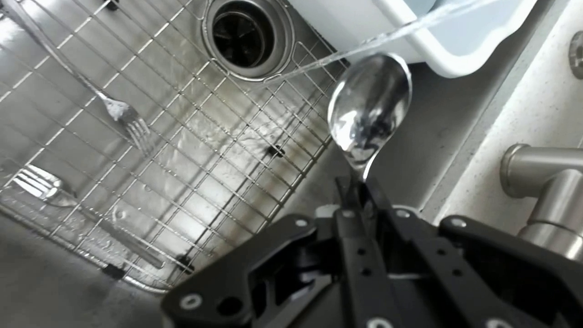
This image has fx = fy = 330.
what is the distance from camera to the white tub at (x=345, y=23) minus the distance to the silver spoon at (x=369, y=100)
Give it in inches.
Along the optical axis, the white tub at (x=345, y=23) is offset behind the silver spoon at (x=369, y=100) by 8.3 inches.
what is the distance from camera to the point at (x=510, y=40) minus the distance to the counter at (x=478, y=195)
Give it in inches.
Along the optical axis, the point at (x=510, y=40) is offset behind the counter at (x=478, y=195) by 2.3 inches.
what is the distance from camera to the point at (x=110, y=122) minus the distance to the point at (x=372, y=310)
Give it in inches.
Along the optical axis, the point at (x=110, y=122) is offset behind the point at (x=372, y=310) by 11.8 inches.
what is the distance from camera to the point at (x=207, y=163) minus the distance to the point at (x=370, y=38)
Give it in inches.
Along the optical axis, the point at (x=207, y=163) is offset behind the point at (x=370, y=38) by 2.3 inches.
